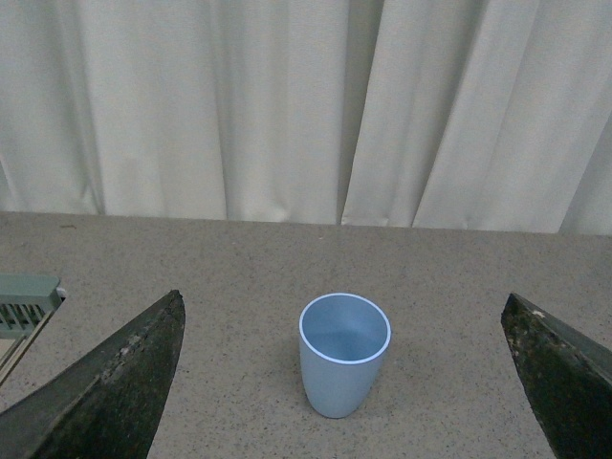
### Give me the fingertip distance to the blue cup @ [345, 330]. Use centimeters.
28.9 cm

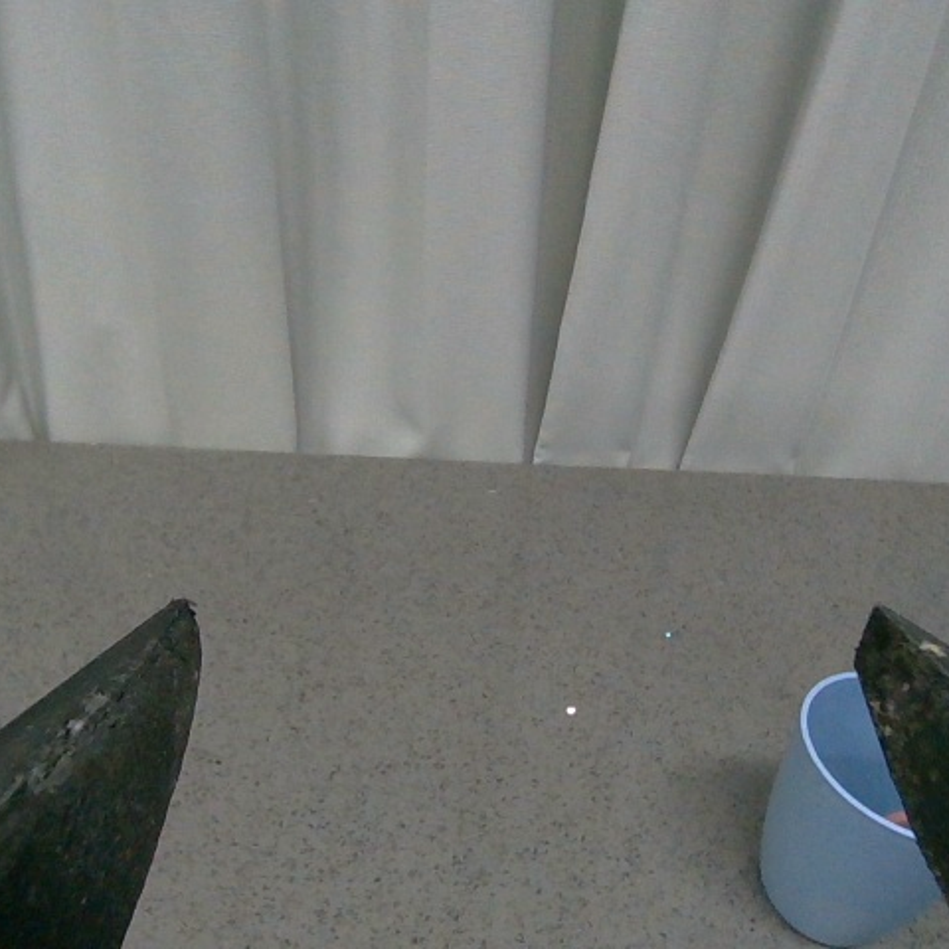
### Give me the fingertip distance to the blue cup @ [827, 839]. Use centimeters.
27.6 cm

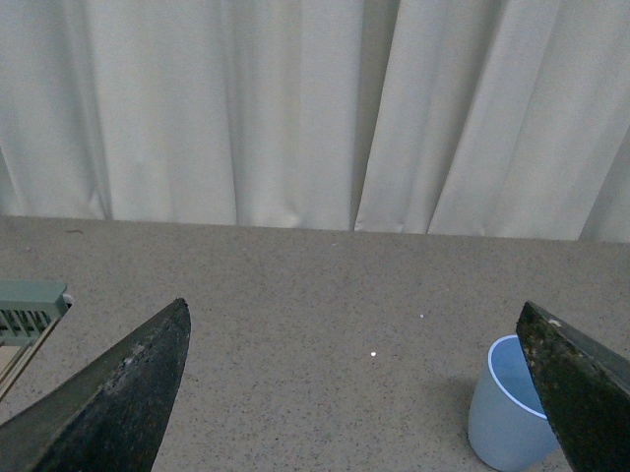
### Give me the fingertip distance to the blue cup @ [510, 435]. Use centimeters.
28.5 cm

